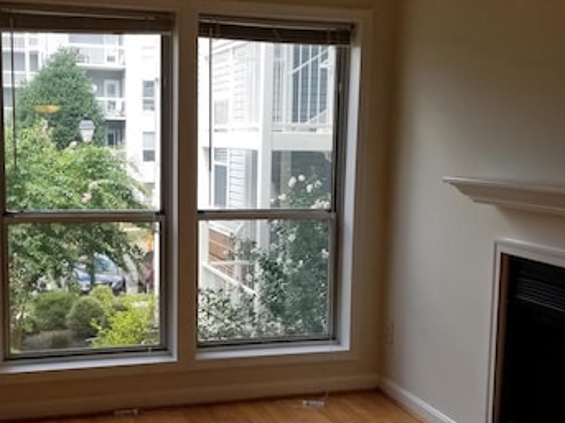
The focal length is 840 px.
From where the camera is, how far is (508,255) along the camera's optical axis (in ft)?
11.8

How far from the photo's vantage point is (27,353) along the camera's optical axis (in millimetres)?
4163

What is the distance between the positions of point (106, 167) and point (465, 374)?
2024 mm

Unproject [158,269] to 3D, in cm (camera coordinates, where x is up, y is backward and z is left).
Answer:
(-30, -438, 65)

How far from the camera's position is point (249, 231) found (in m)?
4.54

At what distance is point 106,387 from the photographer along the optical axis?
13.9ft

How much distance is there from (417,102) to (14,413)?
2.56 meters

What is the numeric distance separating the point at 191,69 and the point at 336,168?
990 millimetres

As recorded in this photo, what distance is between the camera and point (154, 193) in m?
4.33

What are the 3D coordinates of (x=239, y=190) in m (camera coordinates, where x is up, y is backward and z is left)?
(0.11, -4.48, 0.23)

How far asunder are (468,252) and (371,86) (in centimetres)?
114

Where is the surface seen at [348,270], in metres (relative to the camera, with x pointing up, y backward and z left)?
(-0.33, -4.63, -0.36)

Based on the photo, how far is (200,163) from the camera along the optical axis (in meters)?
4.36

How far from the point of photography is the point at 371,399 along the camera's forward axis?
456cm

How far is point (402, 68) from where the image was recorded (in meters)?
4.48

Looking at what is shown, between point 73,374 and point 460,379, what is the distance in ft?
6.22

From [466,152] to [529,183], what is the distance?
637mm

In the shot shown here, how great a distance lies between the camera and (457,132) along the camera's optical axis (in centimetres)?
399
